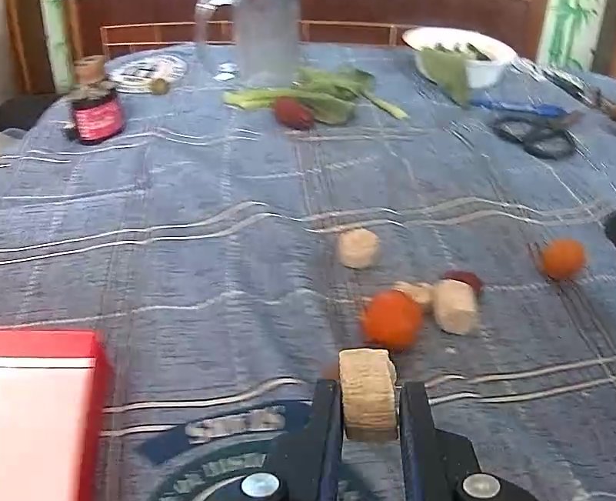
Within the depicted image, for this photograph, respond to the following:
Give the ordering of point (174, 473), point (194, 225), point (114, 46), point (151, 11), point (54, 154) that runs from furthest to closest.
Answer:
point (114, 46) → point (151, 11) → point (54, 154) → point (194, 225) → point (174, 473)

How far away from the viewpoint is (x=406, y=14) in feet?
3.08

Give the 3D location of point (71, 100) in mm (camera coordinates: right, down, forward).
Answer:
(-252, -158, 440)

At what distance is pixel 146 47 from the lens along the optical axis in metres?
1.11

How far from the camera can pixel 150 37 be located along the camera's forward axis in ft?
3.58

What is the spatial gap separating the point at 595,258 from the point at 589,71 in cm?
105.3

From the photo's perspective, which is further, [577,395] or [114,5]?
[114,5]

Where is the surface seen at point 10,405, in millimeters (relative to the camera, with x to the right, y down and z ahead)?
(-170, 83, 219)

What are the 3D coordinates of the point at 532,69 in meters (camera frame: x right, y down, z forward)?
(0.338, -0.286, 0.639)

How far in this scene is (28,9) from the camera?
3.825 ft

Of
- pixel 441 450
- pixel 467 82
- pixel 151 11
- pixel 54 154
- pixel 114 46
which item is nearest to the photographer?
pixel 441 450

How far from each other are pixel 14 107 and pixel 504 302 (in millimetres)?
1407

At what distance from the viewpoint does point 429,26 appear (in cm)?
95.1

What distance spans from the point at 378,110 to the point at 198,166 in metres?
0.21

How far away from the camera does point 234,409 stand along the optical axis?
0.754ft

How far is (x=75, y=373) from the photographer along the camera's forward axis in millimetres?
241

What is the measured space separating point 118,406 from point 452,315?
0.626ft

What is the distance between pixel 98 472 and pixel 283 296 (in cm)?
14.7

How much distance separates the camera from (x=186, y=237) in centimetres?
33.6

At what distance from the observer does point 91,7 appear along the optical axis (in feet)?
3.49

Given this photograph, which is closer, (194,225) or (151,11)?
(194,225)

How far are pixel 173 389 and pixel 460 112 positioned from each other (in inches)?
16.91

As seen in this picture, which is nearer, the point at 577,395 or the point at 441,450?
the point at 441,450
